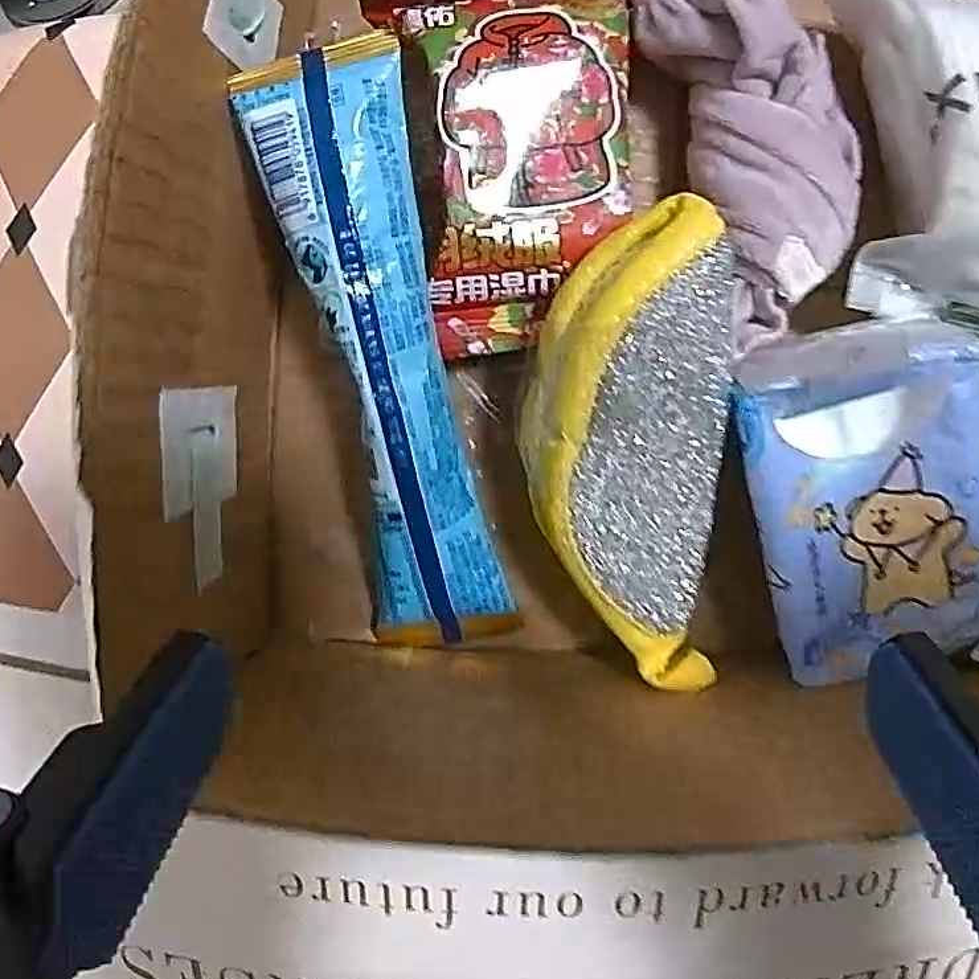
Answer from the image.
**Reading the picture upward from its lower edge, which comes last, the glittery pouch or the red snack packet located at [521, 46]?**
the red snack packet

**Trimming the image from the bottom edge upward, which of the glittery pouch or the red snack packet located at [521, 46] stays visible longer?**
the red snack packet

